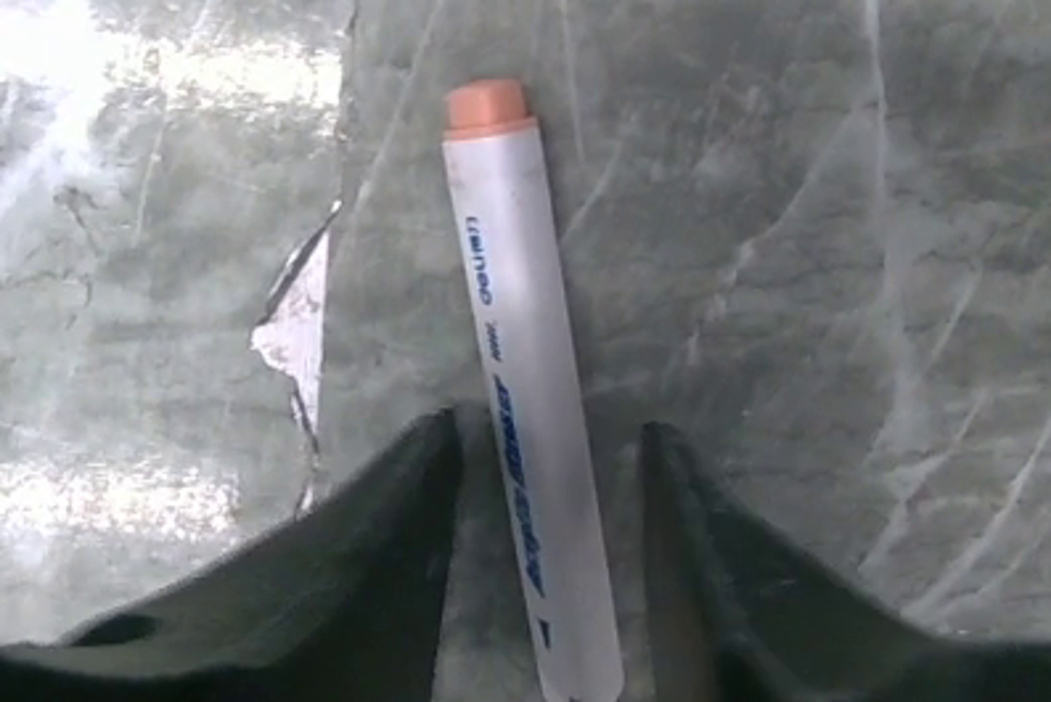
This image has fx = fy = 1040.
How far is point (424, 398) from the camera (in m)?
0.152
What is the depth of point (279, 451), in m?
0.150
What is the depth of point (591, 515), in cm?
15.6
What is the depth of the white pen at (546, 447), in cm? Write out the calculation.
Actual span ≈ 1.2 cm
Endpoints: (502, 455), (585, 441)
Span in the image = √((585 − 502)² + (455 − 441)²) = 84 px
Distance = focal length × actual span ÷ span in the image = 1040 × 1.2 ÷ 84 = 14.9 cm
